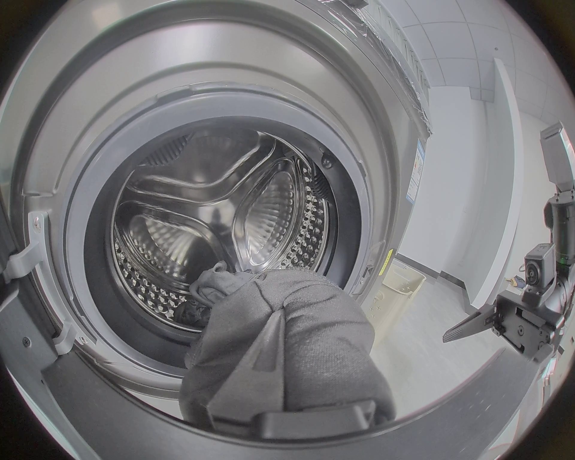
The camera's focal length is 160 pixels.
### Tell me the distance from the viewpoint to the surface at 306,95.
0.095 meters

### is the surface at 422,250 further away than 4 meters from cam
No

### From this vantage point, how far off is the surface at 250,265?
0.461 meters

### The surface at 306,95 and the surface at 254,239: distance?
0.389 meters

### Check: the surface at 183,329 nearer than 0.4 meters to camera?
Yes

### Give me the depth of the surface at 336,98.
0.106 meters

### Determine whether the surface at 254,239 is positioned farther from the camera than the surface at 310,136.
Yes

